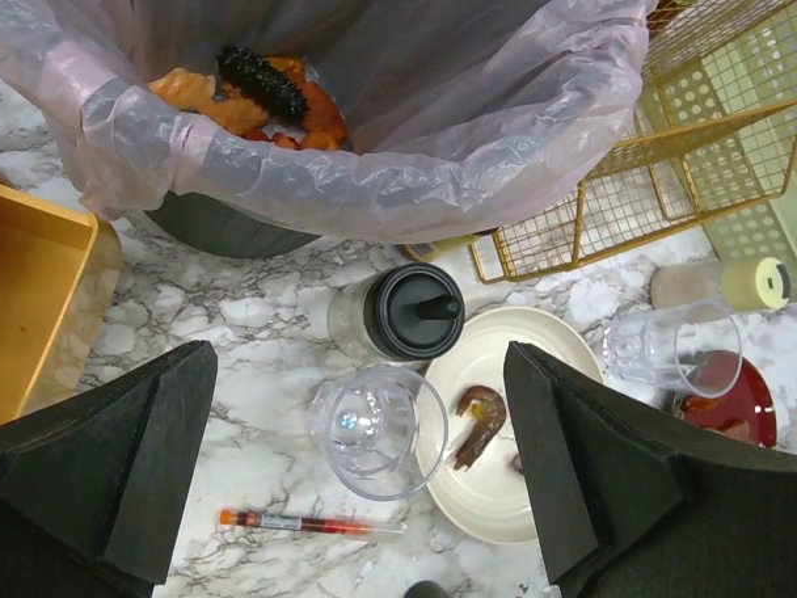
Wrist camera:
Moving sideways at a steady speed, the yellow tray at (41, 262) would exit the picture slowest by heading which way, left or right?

Right.

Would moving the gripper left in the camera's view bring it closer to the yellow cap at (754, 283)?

No.

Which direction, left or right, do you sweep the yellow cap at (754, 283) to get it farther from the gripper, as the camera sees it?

Right.

